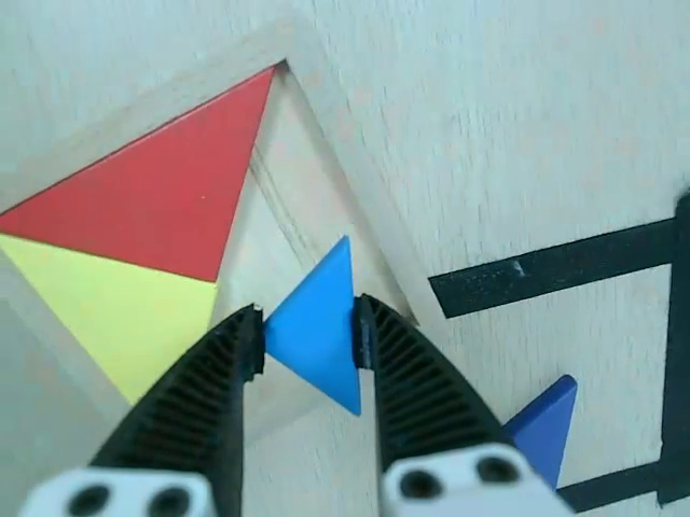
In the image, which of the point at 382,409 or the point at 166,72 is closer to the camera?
the point at 382,409

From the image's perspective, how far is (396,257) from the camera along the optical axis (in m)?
0.178

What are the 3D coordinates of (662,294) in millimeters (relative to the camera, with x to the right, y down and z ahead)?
(131, 17, 200)

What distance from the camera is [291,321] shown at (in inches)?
4.83

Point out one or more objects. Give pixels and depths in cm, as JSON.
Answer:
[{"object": "square wooden tray", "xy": [346, 183], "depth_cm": 16.7}, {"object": "light blue triangle", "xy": [319, 344], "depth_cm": 12.4}, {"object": "yellow triangle", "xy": [119, 312], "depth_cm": 16.6}, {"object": "red triangle", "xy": [163, 206], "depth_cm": 15.7}]

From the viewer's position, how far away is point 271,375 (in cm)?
18.5

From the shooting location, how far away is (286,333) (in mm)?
123

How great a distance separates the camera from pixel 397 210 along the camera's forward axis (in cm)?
17.4

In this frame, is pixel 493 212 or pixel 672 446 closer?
pixel 493 212

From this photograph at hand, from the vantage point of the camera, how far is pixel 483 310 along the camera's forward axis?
0.190 m

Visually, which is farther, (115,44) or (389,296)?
(389,296)

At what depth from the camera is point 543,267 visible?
0.188 meters

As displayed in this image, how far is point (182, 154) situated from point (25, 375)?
3.76 inches

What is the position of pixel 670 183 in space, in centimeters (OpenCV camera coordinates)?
(12.6, -2.6, 18.7)

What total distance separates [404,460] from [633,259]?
0.514 ft

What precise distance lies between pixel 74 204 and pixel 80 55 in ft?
0.146

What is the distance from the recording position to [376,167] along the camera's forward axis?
16.8cm

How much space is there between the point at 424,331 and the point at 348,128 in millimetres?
82
